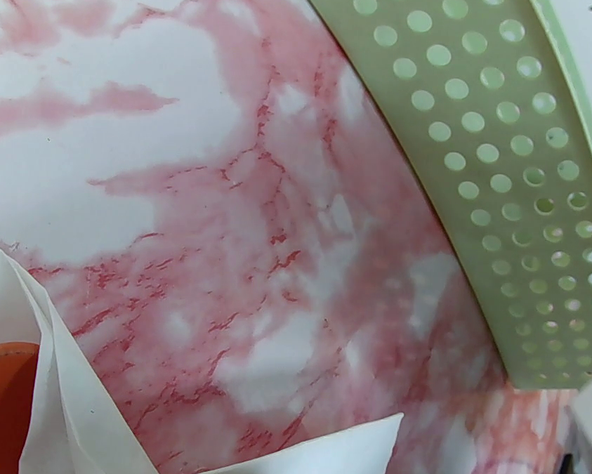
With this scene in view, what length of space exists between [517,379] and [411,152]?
0.523 feet

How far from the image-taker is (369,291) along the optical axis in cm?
16.3

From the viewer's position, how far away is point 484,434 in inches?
8.95

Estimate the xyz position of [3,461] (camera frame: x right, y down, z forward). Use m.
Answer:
(-0.051, 0.038, 0.063)

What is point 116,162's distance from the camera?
10.1 cm

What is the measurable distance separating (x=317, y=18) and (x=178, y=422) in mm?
155

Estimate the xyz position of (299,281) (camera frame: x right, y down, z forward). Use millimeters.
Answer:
(1, 13, 138)

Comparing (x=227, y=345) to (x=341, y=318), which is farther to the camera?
(x=341, y=318)

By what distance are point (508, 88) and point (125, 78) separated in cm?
13.0

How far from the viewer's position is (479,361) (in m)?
0.23

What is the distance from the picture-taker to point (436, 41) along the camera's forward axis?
0.520 feet

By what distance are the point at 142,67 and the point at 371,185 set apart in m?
0.10

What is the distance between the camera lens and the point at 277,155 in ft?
0.47

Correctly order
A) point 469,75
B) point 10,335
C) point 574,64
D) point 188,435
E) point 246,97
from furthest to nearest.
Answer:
point 574,64
point 469,75
point 246,97
point 188,435
point 10,335

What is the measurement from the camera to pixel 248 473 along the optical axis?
0.284 feet

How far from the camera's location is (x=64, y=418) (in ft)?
0.24

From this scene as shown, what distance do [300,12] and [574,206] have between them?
133 mm

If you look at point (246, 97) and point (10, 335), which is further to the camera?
point (246, 97)

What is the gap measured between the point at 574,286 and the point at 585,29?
0.47 m

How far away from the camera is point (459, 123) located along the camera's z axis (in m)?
0.18

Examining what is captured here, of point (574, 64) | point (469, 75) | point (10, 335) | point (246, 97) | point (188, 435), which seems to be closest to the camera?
point (10, 335)

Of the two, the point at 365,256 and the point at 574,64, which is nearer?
the point at 365,256

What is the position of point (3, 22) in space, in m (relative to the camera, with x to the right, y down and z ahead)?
(-0.065, -0.051, 0.082)
